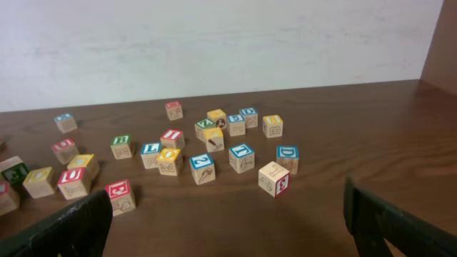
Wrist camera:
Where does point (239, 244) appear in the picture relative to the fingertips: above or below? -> below
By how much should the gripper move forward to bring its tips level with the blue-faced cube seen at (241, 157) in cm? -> 22.0
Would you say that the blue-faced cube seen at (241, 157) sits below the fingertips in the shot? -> no
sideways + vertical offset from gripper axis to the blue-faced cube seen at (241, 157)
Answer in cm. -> right: 2.1; down: 11.0
